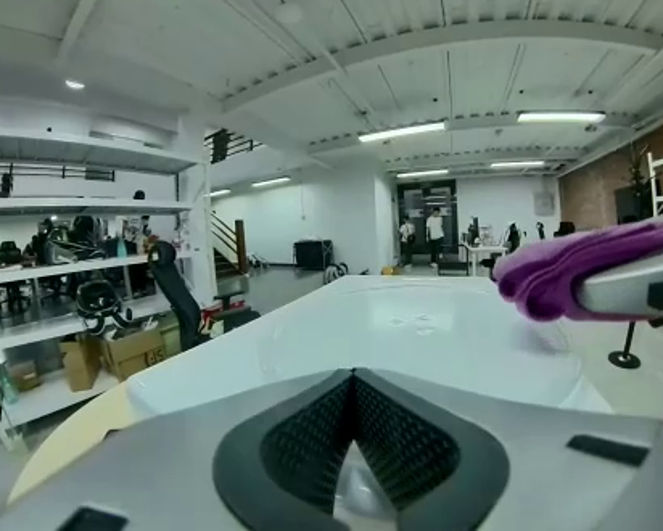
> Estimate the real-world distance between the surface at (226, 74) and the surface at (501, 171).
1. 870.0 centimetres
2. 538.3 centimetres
2. 538.3 centimetres
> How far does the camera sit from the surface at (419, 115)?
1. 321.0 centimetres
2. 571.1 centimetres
1. 321.0 centimetres
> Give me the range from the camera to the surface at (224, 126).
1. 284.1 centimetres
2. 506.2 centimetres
1. 284.1 centimetres
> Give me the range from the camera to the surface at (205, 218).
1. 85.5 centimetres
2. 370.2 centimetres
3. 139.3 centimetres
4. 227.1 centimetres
4. 227.1 centimetres
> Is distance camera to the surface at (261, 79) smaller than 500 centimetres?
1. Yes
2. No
1. Yes
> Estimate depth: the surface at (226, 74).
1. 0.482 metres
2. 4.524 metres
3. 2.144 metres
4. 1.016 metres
3. 2.144 metres
